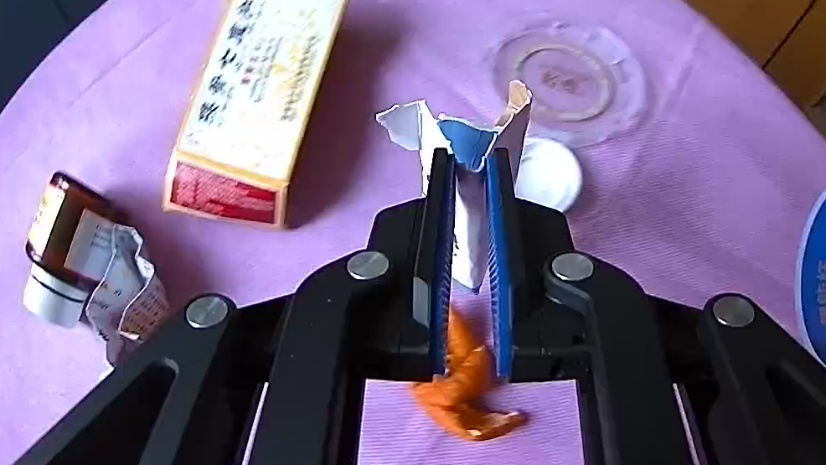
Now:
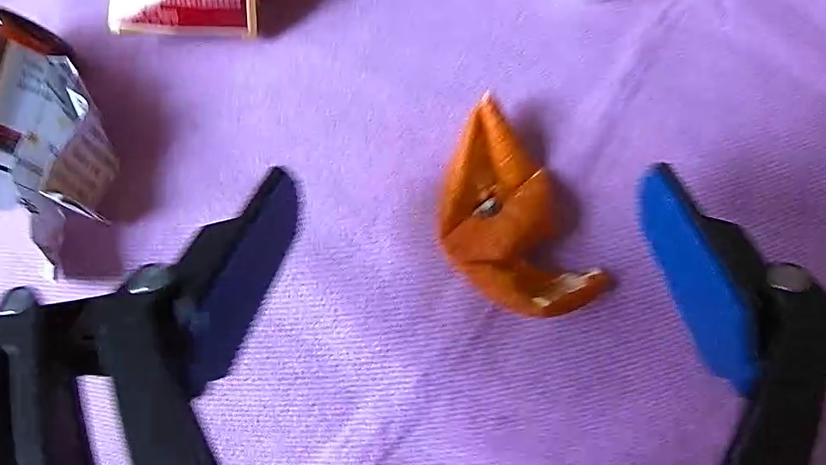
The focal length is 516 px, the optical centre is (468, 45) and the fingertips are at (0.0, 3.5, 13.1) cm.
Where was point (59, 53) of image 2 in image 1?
[123, 222]
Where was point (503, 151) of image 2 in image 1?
[456, 333]
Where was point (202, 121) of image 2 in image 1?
[238, 284]
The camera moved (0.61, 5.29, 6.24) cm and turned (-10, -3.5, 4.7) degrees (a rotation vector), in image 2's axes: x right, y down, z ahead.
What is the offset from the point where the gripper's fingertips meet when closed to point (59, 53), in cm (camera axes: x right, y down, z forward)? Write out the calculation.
Match in image 1: (123, 222)
Lens distortion: too large to triangulate
Depth ≈ 14.0 cm
Right of the camera ≈ -14.5 cm
Down from the camera ≈ 0.3 cm
From the fingertips = (right, down, depth) - fingertips = (-14.5, 0.3, 14.0) - (0.0, 3.5, 13.1) = (-14.5, -3.2, 0.9) cm
Would closing now pinch that exact spot? no
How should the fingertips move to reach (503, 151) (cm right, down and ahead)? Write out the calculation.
Match in image 1: (456, 333)
Lens distortion: too large to triangulate
Depth ≈ 13.6 cm
Right of the camera = (x - centre x) · depth / focal length = (503 - 468) · 13.6 / 516 = 0.9 cm
Down from the camera = (y - centre y) · depth / focal length = (151 - 45) · 13.6 / 516 = 2.8 cm
From the fingertips = (right, down, depth) - fingertips = (0.9, 2.8, 13.6) - (0.0, 3.5, 13.1) = (0.9, -0.7, 0.5) cm
Would closing now pinch that exact spot? maybe
